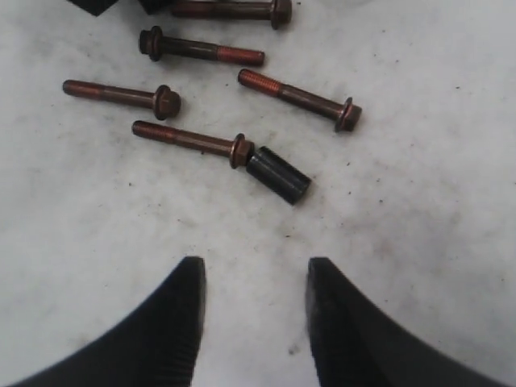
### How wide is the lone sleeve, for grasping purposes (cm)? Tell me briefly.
I'd put it at 1.8cm.

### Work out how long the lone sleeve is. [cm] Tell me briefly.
Best guess, 3.6cm.

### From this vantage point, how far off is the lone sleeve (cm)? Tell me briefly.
It's about 21.6cm away.

